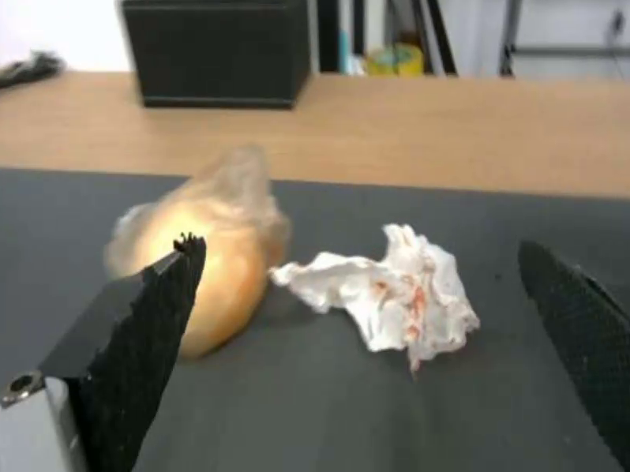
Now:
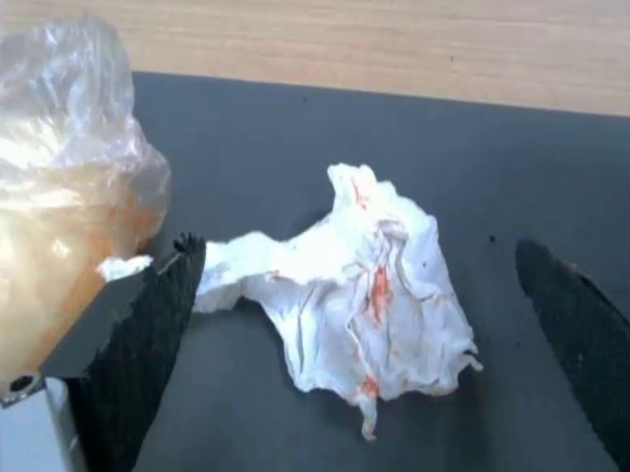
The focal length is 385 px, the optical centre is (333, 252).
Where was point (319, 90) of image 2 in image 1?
[374, 186]
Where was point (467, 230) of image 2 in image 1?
[480, 272]
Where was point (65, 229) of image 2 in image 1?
[240, 254]
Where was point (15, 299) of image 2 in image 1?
[219, 286]
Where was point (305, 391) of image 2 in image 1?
[374, 351]
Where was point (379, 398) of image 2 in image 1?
[418, 363]
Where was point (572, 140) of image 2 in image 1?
[563, 213]
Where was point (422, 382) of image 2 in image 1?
[444, 348]
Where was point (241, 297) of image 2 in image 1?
[332, 307]
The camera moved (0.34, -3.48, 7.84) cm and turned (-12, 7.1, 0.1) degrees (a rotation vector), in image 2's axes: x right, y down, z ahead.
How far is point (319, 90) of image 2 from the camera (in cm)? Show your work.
Match in image 1: (374, 186)
Lens distortion: small, but non-square pixels can throw off triangulation
Depth ≈ 21.7 cm
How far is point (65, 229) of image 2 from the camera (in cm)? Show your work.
Match in image 1: (240, 254)
Lens distortion: small
With the camera's turn undone = (240, 254) rotated by (12, -7.1, -0.1) degrees = (185, 171)
Shift in x = 185 - 65 = 120 px
Pixels from centre = 185 - 333 = -148 px
Depth = (focal length × move right - pixels from centre × move ahead) / shift = (385 × 0.34 - (-148) × 7.84) / 120 = (130.9 - (-1160.32)) / 120 = 1291.22 / 120 = 10.8 cm
